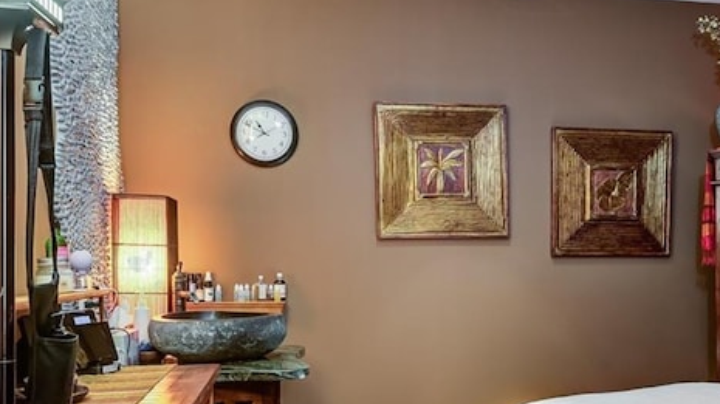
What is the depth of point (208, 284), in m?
2.854
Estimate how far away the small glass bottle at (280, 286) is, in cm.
290.0
